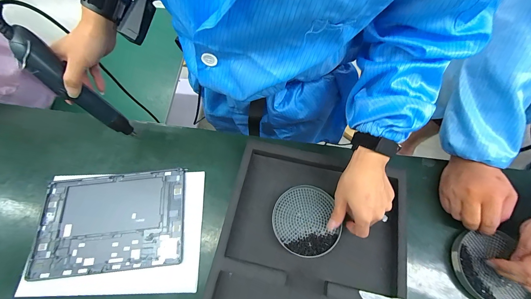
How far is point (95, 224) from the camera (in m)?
0.416
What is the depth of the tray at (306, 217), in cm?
40.2
